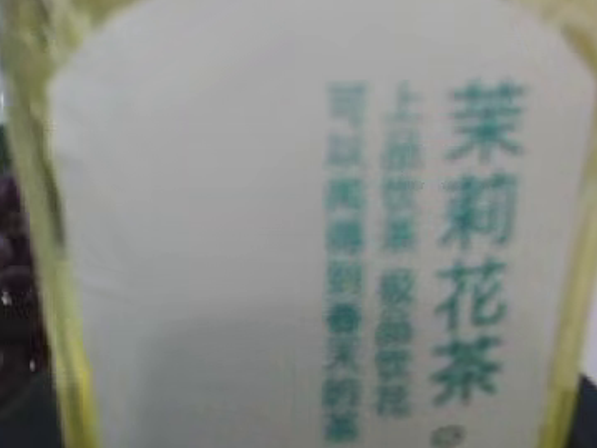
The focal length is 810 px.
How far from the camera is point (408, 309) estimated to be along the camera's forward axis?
0.066 metres

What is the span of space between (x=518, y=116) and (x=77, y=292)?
0.129 ft

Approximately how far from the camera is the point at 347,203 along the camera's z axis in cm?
6.2

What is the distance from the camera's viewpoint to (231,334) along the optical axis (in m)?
0.067

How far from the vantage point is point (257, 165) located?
2.39 inches

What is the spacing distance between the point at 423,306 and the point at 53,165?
0.032m

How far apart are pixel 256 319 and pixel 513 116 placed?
0.026 m

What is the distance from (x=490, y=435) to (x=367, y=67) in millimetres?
36

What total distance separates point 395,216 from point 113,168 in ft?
0.072

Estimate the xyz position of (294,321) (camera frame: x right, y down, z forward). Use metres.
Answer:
(0.000, 0.008, 0.066)

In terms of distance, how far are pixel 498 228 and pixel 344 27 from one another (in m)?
0.020

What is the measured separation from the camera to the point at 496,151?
0.061 metres

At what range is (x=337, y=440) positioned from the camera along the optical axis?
0.233ft

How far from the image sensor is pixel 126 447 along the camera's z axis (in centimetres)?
7.5

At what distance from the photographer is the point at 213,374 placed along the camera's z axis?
0.069m

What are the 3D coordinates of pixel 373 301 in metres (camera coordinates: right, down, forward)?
(0.006, 0.006, 0.065)

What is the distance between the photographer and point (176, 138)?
61 mm

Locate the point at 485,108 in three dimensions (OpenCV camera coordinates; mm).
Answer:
(14, -9, 60)
